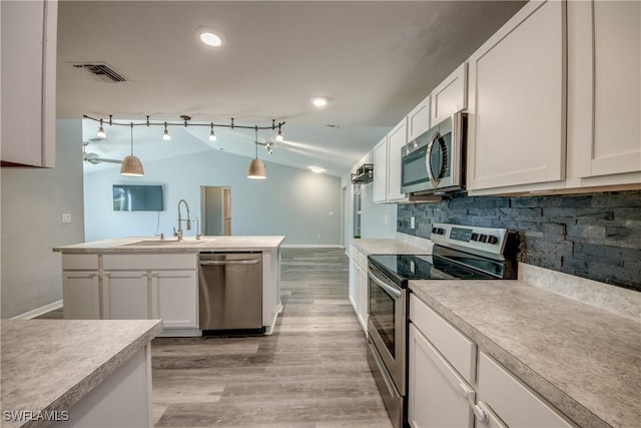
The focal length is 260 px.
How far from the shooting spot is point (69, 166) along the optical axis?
3479mm

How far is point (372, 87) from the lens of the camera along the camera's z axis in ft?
7.00

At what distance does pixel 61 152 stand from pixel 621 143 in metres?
4.96

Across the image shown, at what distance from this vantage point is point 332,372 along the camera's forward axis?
6.73 ft

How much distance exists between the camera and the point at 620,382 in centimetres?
57

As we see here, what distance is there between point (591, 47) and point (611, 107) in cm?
20

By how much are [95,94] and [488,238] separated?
327cm

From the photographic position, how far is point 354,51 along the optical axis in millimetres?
1653

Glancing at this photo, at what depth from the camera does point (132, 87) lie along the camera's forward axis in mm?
2193

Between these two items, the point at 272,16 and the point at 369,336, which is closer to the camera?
the point at 272,16

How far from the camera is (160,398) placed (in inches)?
69.5

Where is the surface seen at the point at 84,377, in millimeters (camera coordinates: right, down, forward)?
(-517, 358, 577)

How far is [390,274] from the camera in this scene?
60.2 inches

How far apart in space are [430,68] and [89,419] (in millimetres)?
2331

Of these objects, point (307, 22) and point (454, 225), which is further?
point (454, 225)

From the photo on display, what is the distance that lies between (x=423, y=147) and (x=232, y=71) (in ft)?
4.78

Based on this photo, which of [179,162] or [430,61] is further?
[179,162]

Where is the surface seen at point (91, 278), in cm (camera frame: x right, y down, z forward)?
(-216, 61, 248)

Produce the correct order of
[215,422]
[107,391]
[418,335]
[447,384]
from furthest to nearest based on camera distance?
1. [215,422]
2. [418,335]
3. [447,384]
4. [107,391]

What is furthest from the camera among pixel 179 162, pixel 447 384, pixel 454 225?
pixel 179 162

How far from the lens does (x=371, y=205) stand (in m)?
4.74

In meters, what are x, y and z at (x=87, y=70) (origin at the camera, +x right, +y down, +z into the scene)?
(-1.69, -1.04, 1.91)

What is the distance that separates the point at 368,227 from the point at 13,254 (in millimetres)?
4742
